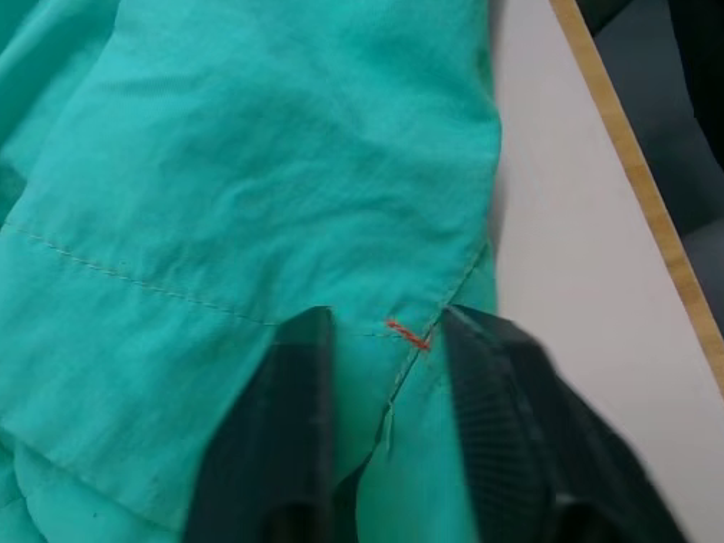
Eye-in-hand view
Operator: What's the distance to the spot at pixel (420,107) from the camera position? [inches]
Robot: ~4 inches.
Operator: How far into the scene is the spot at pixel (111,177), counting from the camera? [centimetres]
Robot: ~10 centimetres.
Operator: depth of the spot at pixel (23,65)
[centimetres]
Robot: ~11 centimetres.
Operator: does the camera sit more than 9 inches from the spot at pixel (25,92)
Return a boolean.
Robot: False
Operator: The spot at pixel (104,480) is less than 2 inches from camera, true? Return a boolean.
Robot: False
